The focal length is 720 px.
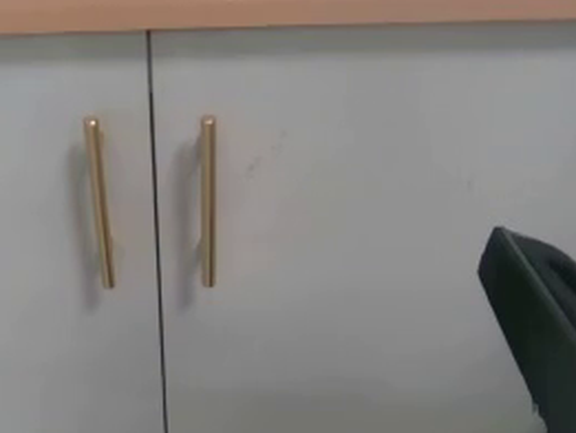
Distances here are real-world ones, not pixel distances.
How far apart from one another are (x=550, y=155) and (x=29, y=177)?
0.395m

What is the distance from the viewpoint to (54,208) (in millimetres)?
544

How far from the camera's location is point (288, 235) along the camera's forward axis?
59.0 centimetres

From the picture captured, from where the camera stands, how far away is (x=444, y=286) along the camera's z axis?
0.642 meters

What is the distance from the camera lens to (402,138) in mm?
556

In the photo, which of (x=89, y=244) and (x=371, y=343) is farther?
(x=371, y=343)

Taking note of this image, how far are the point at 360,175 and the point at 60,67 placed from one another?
0.779 feet

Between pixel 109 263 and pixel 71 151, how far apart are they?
9.2 centimetres

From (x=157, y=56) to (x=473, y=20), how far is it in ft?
0.689

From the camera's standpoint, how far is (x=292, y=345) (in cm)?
66.1

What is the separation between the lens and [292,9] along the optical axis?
0.485 meters

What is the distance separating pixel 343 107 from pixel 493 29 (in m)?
0.108

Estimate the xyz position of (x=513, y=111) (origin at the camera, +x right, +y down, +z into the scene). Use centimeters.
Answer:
(15.8, -7.3, 55.7)

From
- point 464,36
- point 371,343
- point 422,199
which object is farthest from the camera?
point 371,343

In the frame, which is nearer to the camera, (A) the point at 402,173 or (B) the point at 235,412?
(A) the point at 402,173

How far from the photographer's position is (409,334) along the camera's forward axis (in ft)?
2.202

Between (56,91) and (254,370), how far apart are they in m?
0.323

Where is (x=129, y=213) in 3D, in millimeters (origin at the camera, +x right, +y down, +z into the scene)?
(-127, -2, 558)

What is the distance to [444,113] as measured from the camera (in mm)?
551

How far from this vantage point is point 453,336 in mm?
680

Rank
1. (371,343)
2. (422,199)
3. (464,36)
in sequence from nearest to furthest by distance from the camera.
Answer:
(464,36) → (422,199) → (371,343)

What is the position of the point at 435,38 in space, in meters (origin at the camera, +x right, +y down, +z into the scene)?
(0.095, -0.117, 0.516)

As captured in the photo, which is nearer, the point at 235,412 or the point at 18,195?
the point at 18,195
